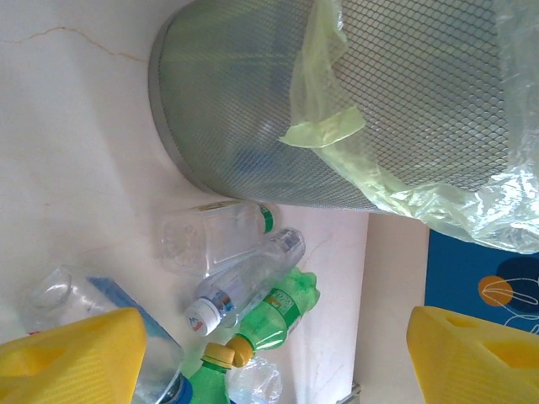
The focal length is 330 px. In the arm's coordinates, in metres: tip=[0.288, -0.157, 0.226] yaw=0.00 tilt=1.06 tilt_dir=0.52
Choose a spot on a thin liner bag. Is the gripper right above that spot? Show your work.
Thin liner bag: at (438, 194)
Where the gripper would land: (1, 260)
Error right in the image ≈ 0.103 m
Error up in the image ≈ 0.038 m
Image right, in the arm's axes = (cos(yaw), sin(yaw)) = (cos(0.00), sin(0.00)) = (1.000, 0.000)
Image up, in the arm's axes = (-sin(yaw), cos(yaw)) = (0.000, 1.000)
Move = error right × image right + error up × image up = 0.103 × (1.000, 0.000) + 0.038 × (0.000, 1.000) = (0.103, 0.038) m
New position = tip + move = (0.288, -0.157) + (0.103, 0.038) = (0.391, -0.119) m
Length of the move = √(0.103² + 0.038²) = 0.110 m
Lined up (within 0.02 m)? 0.110 ≥ 0.02, so no
